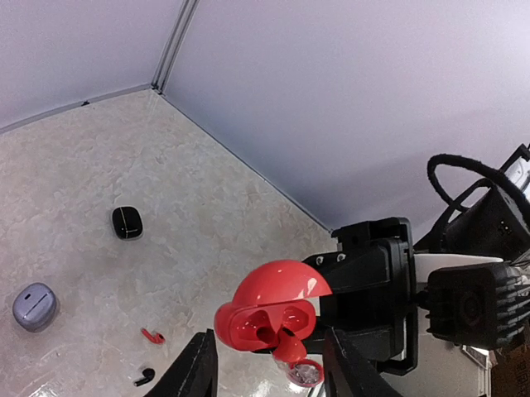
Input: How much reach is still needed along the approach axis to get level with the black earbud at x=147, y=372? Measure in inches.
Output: roughly 4.3 in
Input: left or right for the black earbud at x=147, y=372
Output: left
